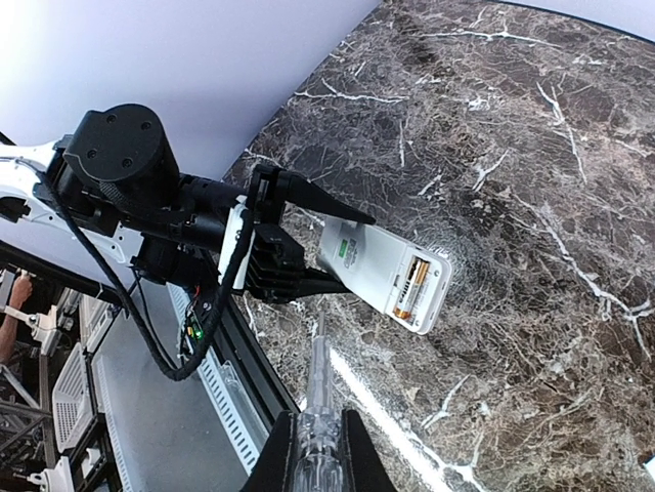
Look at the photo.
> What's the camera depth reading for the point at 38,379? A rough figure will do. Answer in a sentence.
Its depth is about 260 cm.
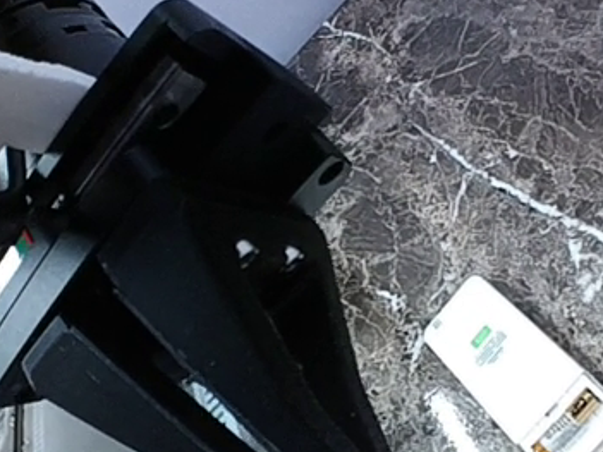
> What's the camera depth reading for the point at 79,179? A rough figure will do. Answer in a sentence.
Its depth is about 11 cm.
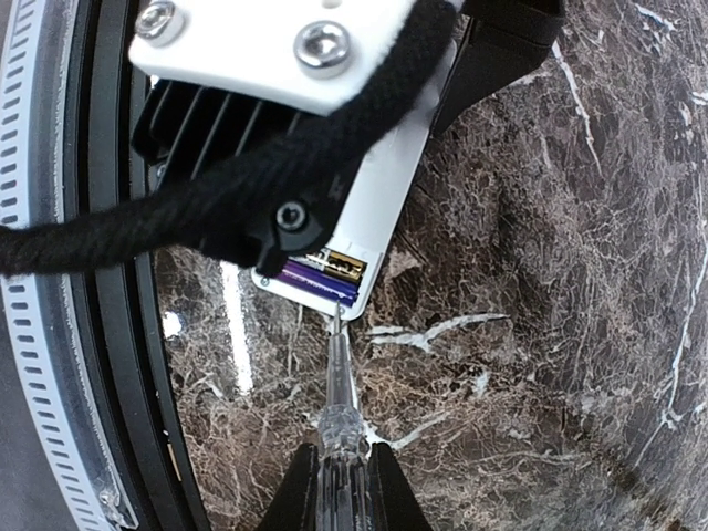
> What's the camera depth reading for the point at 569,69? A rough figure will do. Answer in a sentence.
Its depth is about 16 cm.
